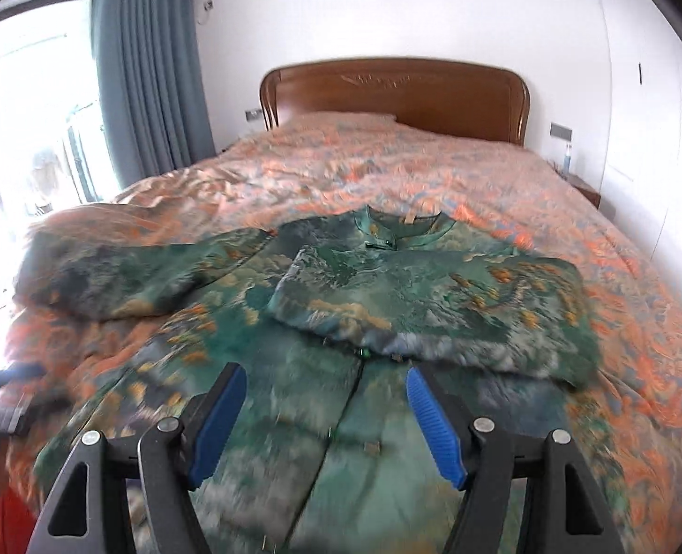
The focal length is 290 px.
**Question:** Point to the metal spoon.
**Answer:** I'd need a view that shows the metal spoon, and this one doesn't.

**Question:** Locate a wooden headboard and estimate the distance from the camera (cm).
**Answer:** column 394, row 98, 151 cm

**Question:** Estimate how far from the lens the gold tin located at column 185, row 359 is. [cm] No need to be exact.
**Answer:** I don't see any gold tin in this image.

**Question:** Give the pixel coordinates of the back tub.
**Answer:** I can't spot any back tub.

